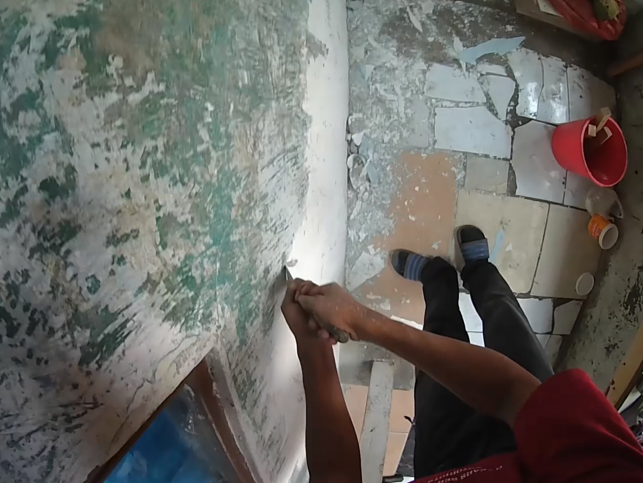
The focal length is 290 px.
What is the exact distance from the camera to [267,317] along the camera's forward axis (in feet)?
1.53

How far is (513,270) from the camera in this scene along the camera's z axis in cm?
101.6

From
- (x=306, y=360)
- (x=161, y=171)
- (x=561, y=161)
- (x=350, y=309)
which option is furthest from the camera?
(x=561, y=161)

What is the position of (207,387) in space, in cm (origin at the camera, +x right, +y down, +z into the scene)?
(-15.1, 18.8, 32.5)

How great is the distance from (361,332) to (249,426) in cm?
25.5

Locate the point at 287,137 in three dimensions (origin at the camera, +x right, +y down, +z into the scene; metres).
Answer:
(-0.061, -0.184, 0.490)

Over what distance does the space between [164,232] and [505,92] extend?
1185 mm

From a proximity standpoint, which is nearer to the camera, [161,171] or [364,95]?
[161,171]

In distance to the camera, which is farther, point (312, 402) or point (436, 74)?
point (436, 74)

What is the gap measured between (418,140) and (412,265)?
475 millimetres

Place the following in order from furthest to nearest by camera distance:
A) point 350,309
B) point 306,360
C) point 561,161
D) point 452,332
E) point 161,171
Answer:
point 561,161, point 452,332, point 306,360, point 350,309, point 161,171

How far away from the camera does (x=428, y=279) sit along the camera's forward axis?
3.345ft

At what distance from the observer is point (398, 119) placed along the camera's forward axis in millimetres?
979

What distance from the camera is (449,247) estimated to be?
1069mm

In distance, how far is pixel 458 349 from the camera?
0.29m

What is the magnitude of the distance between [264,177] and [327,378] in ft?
1.05

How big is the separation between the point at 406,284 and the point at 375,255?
0.18m

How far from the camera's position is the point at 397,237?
1.12m

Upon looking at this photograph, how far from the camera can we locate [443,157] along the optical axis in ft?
3.23

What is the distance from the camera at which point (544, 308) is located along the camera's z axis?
1031 millimetres

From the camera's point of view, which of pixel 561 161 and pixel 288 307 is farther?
pixel 561 161

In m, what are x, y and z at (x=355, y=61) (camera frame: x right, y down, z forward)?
(0.123, -0.689, 0.947)

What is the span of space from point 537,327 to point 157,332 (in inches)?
59.29
